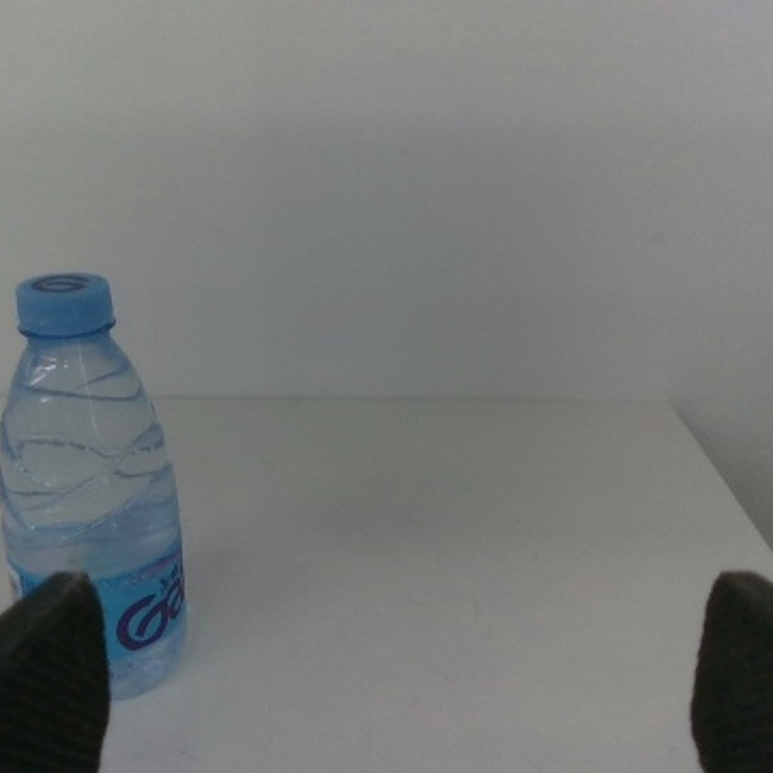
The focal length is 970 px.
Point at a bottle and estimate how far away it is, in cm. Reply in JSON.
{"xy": [86, 475], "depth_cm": 34.3}
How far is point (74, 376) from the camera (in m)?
0.337
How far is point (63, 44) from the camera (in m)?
0.556
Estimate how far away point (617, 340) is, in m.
0.632
